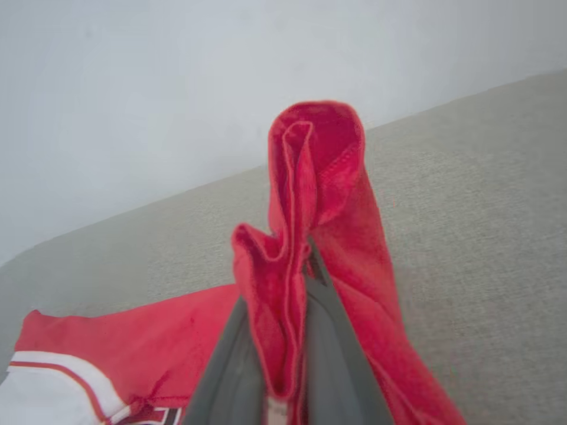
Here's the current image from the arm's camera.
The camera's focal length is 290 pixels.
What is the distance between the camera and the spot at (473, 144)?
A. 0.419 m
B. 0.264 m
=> B. 0.264 m
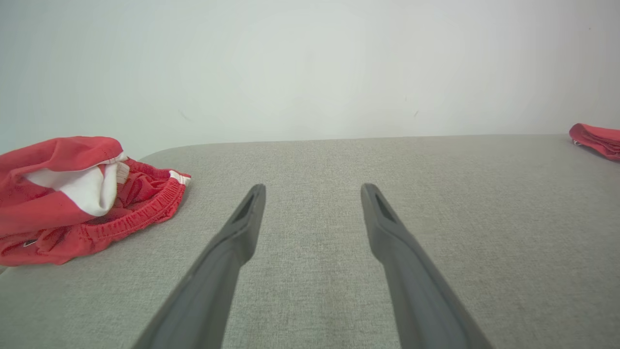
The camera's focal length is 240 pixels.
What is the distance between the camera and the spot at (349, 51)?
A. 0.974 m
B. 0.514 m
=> B. 0.514 m
